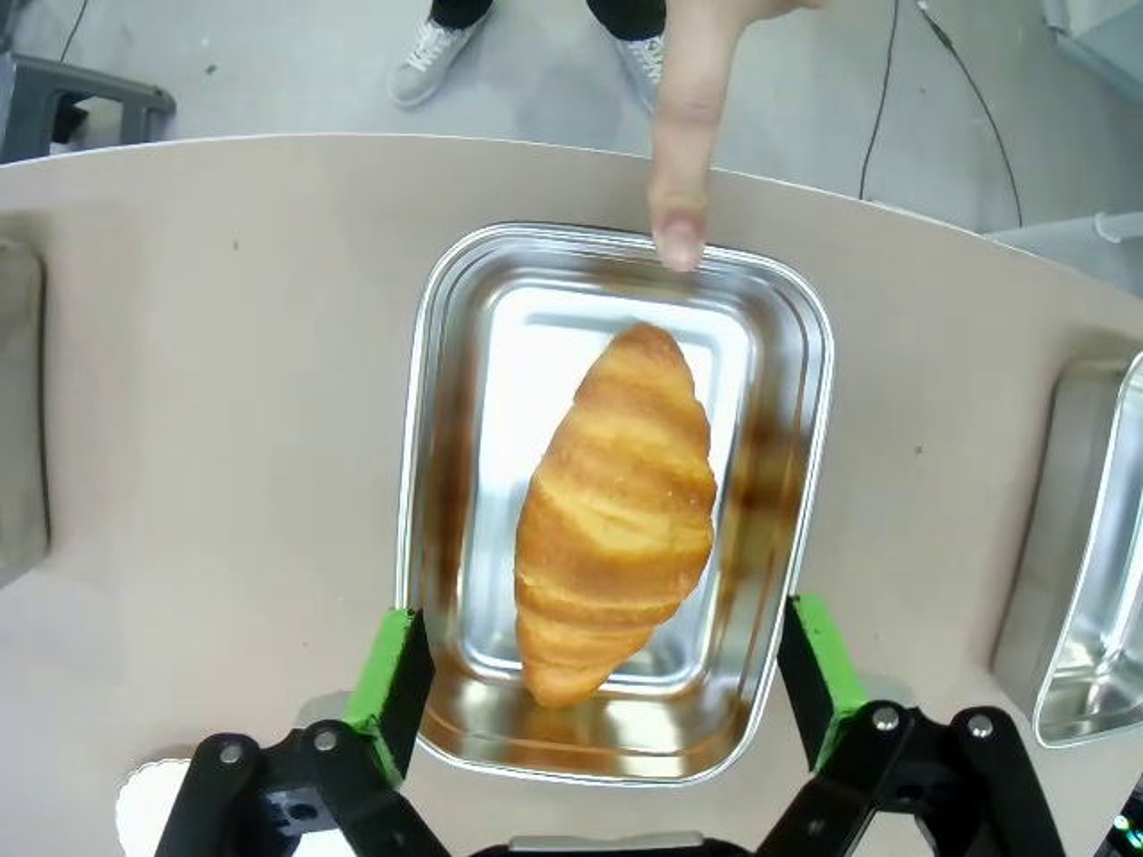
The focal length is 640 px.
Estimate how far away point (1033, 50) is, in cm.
101.0
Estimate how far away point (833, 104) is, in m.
1.05
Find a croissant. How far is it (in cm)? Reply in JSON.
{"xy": [617, 511], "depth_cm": 20.4}
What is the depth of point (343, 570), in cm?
25.7
